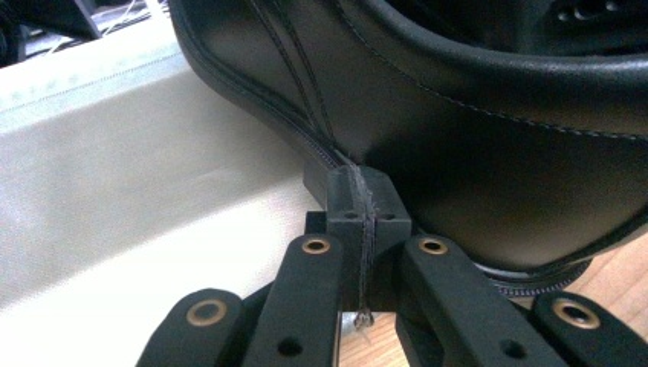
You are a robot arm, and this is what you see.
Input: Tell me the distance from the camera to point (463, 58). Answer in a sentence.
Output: Point (463, 58) sits 62 millimeters from the camera.
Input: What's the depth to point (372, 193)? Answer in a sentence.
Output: The depth at point (372, 193) is 88 millimeters.
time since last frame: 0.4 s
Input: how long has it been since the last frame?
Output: 0.4 s
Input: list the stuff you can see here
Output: a black gripper, a black leather-like item with stitching, some pale fabric and a bit of wood-look surface.
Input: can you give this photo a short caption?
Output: a dark robot gripper up close to a black, leather-like item with stitched seams.
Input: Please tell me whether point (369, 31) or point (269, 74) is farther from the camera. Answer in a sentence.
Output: Of point (369, 31) and point (269, 74), the one farther from the camera is point (269, 74).
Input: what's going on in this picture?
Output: a black gripper with brass-coloured rings is right up against a shiny black stitched item, with pale fabric to the left and a wood-look surface below.
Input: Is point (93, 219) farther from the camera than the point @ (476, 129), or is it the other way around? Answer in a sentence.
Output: Comparing how far point (93, 219) and the point @ (476, 129) are from the camera, the farther is point (93, 219).
